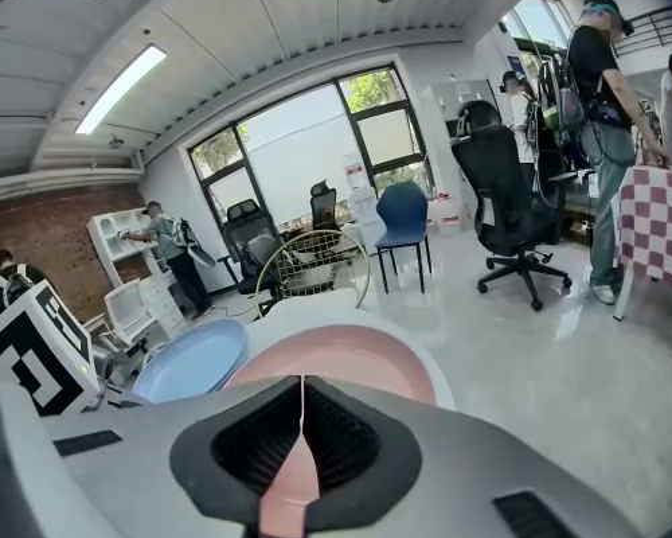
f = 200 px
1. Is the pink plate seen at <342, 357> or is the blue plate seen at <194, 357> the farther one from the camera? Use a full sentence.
As for the pink plate seen at <342, 357> and the blue plate seen at <194, 357>, the farther away is the blue plate.
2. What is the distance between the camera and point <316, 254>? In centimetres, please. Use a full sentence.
The z-distance from the camera to point <316, 254> is 251.0 centimetres.
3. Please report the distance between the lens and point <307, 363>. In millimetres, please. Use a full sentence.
From where the picture was taken, point <307, 363> is about 292 millimetres away.
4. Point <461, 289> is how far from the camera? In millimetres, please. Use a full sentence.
Point <461, 289> is at a depth of 1406 millimetres.
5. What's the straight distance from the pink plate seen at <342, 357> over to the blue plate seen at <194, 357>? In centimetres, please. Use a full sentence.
The real-world distance between the pink plate seen at <342, 357> and the blue plate seen at <194, 357> is approximately 32.3 centimetres.
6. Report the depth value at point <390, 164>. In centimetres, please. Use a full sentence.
Point <390, 164> sits 282.1 centimetres from the camera.
